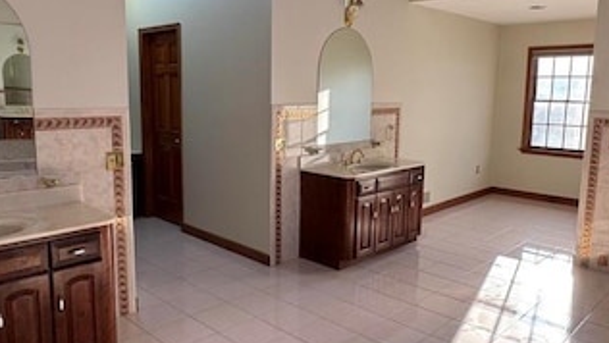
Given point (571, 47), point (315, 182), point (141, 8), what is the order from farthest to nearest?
point (571, 47) > point (141, 8) > point (315, 182)

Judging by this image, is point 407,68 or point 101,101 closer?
point 101,101

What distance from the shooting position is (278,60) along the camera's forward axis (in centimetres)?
395

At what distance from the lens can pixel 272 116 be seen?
13.1 feet

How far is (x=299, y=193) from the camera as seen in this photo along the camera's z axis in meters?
4.33

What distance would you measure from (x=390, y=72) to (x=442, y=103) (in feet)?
3.61

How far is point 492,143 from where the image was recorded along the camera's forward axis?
6993 millimetres

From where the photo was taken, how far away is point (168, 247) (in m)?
4.68

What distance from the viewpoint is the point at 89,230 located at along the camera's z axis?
2.53 m

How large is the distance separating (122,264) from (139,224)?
2.26m

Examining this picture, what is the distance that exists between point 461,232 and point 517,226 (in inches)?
27.8

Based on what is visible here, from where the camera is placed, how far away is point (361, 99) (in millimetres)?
4759

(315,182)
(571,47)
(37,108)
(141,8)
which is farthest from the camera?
(571,47)

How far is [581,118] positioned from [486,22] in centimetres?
166

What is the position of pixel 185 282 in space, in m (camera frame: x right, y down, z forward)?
(-0.90, 0.83, 3.88)

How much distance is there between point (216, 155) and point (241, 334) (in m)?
1.89

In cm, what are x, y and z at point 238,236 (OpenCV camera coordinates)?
(-58, 56, 448)

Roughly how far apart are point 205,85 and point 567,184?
15.2ft

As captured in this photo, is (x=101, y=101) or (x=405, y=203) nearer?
(x=101, y=101)

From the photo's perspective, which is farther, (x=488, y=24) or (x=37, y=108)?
(x=488, y=24)

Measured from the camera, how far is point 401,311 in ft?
11.3

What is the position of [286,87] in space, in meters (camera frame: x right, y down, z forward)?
(-0.15, -0.67, 4.06)

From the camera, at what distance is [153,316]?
331 cm
